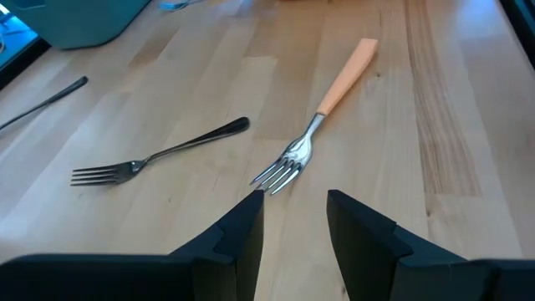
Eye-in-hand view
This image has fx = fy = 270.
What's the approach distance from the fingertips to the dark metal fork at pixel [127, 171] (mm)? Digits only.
144

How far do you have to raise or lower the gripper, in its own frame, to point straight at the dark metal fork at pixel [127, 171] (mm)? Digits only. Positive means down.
51

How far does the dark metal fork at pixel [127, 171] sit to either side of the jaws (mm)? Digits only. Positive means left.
149

